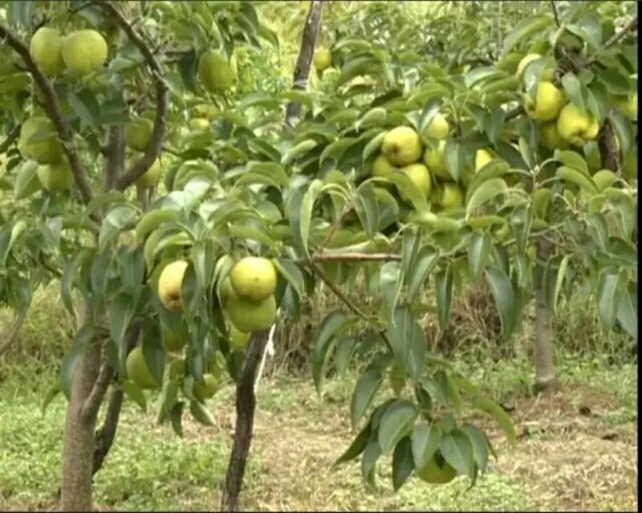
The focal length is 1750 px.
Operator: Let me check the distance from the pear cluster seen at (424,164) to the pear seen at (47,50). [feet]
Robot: approx. 2.2 feet
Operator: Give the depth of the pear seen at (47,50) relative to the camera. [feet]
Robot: approx. 10.0 feet
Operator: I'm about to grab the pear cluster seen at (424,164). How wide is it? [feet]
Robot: approx. 0.5 feet
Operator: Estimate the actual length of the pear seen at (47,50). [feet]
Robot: approx. 0.3 feet
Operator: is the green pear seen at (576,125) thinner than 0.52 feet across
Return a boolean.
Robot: true
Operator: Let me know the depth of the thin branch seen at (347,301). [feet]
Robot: approx. 9.6 feet
